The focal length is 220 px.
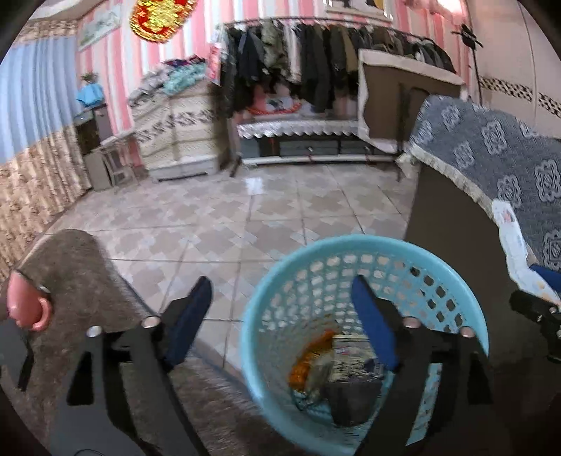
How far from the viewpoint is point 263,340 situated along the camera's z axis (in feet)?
0.594

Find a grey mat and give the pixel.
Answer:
[77, 281]

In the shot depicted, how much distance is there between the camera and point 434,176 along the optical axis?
1.789 ft

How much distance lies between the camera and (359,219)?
1163 mm

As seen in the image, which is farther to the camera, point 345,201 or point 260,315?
point 345,201

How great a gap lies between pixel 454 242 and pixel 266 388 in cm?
64.1

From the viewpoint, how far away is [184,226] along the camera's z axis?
1203 millimetres

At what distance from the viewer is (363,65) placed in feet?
3.701

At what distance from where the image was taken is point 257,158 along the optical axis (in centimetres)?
183.1

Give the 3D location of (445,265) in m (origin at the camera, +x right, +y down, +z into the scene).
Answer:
(0.198, 0.050, 0.201)

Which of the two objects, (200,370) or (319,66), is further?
(319,66)

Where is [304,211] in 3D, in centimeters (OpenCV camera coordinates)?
(13.9, -7.2, 125.8)

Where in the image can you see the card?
(515, 246)

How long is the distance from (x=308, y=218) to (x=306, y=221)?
3.5 cm

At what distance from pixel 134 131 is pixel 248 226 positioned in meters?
1.671

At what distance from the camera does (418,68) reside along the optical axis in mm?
1097

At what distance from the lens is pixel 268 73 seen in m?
1.395

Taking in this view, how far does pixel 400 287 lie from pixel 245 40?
175.6cm

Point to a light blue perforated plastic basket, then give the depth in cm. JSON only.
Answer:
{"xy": [368, 260], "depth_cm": 26.6}

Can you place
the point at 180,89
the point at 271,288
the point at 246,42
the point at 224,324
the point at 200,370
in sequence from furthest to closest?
1. the point at 180,89
2. the point at 246,42
3. the point at 224,324
4. the point at 271,288
5. the point at 200,370
